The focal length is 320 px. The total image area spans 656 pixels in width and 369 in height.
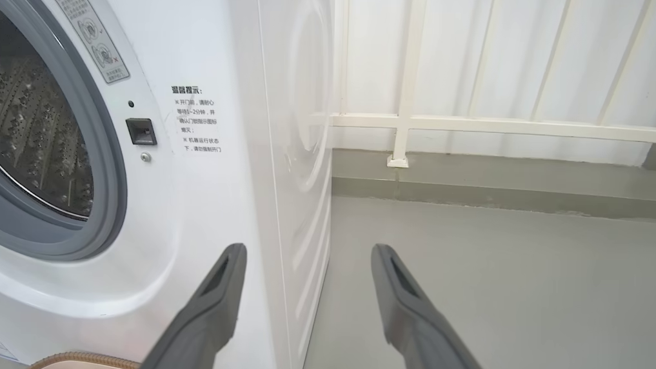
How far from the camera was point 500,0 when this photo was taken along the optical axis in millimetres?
1008

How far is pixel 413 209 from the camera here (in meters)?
1.07

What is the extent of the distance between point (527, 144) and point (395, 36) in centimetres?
63.1

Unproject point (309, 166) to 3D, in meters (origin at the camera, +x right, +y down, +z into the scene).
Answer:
(-0.030, -0.026, 0.458)

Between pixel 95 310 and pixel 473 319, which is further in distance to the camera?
pixel 473 319

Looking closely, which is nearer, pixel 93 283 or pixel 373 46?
pixel 93 283

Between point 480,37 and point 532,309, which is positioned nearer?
point 532,309

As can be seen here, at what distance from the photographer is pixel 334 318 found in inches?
25.87

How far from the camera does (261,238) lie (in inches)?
10.62

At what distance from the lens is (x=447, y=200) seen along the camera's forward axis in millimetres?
1096

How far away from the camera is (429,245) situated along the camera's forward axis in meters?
0.90

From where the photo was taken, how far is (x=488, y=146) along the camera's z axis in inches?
50.57

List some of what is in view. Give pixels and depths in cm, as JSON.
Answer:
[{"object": "white railing", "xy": [499, 126], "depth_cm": 112.6}]

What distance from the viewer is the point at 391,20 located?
44.06 inches

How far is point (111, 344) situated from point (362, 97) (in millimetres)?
1087

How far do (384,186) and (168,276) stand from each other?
34.90 inches

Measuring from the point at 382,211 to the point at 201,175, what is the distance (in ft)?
2.84

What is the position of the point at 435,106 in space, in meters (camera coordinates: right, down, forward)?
(0.381, -0.278, 1.235)
